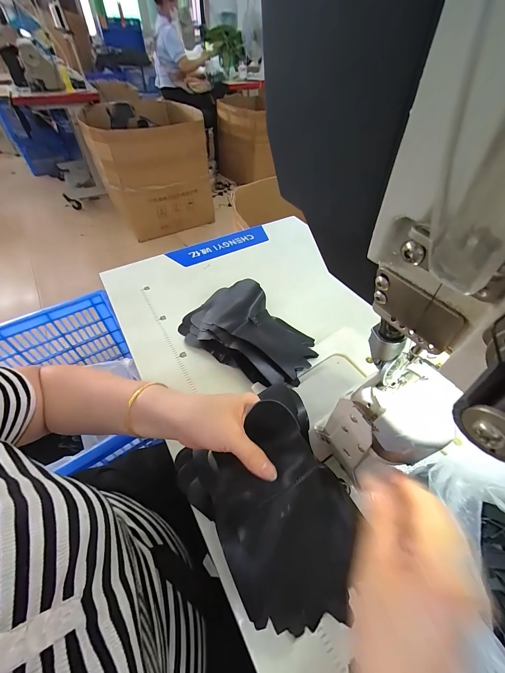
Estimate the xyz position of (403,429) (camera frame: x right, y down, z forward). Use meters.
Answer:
(0.107, 0.065, 0.186)

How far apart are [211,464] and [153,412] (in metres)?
0.11

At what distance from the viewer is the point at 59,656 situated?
146 millimetres

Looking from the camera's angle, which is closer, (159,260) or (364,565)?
(364,565)

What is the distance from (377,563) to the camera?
0.18 meters

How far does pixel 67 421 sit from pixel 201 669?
1.010 ft

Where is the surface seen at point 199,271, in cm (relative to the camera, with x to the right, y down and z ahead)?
(-11.8, -14.7, 59.1)

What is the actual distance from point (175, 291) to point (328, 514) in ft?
1.50

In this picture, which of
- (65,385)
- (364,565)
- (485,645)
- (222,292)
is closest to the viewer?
(364,565)

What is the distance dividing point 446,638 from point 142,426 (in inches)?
10.80

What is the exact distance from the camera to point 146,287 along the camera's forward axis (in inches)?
21.89

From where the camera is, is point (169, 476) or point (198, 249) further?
point (198, 249)

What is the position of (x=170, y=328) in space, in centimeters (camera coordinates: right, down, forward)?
(-15.1, -1.4, 48.2)

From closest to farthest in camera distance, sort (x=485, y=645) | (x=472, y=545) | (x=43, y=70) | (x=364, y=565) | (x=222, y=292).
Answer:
(x=364, y=565) → (x=485, y=645) → (x=472, y=545) → (x=222, y=292) → (x=43, y=70)

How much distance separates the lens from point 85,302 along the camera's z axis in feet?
2.48

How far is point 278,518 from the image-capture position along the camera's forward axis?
0.24 meters

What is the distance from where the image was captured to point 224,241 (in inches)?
26.18

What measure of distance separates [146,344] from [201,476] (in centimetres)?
24.7

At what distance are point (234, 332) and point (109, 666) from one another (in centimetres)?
32.5

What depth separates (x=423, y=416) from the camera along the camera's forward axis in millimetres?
190

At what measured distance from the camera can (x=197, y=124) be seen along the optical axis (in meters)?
1.77

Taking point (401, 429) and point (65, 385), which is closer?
point (401, 429)

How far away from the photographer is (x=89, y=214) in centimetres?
225.4
